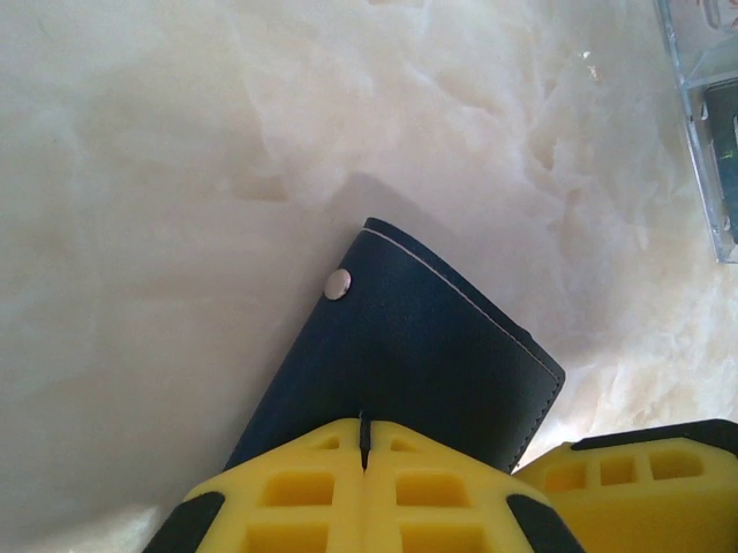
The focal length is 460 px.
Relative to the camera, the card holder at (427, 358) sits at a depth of 9.8 cm.
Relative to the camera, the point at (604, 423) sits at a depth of 18.2 cm.
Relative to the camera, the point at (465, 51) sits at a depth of 11.0 cm.
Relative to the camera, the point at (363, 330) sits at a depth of 9.0 cm.
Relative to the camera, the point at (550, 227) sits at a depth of 14.0 cm.
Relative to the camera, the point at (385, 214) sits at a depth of 10.6 cm.
